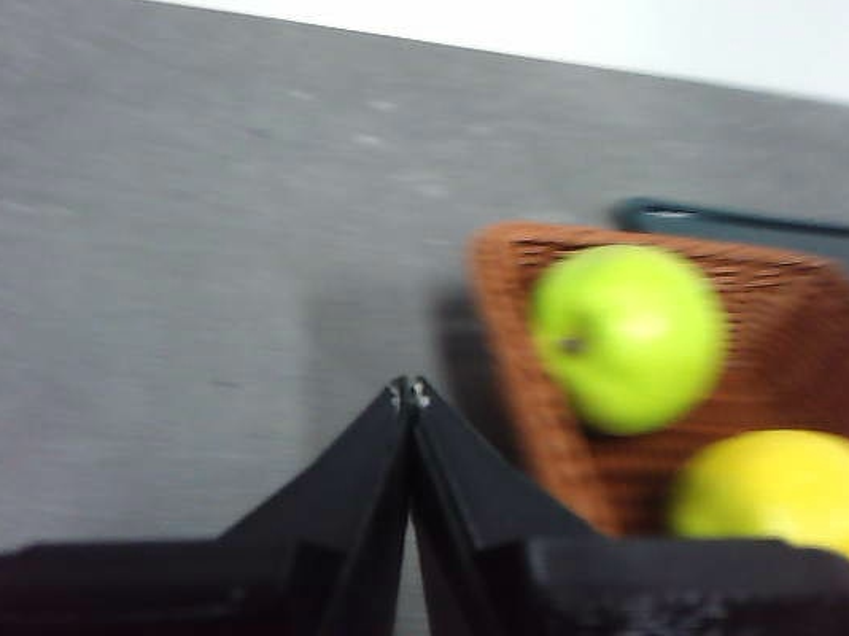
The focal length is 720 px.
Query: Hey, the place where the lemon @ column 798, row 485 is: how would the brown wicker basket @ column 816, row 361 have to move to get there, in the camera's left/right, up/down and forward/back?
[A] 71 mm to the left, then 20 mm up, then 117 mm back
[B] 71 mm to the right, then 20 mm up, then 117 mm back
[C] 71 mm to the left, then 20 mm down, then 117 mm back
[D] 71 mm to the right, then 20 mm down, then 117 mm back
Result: C
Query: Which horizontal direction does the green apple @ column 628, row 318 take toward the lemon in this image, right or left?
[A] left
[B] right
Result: B
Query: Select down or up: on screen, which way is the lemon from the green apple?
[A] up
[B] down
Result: B
